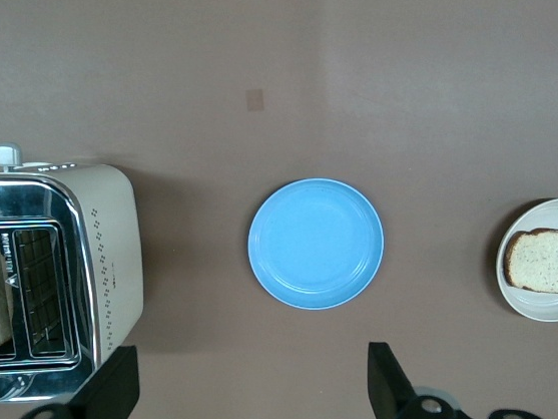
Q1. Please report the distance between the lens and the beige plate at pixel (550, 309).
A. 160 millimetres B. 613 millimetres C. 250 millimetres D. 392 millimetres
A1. B

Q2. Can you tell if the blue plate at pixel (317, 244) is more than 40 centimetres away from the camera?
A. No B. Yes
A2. B

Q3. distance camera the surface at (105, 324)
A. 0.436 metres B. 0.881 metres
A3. A

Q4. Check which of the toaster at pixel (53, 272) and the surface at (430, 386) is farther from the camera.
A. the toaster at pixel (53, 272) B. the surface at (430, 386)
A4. B

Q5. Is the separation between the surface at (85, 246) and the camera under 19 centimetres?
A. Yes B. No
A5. B

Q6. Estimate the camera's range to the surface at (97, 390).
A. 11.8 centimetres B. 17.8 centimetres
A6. A

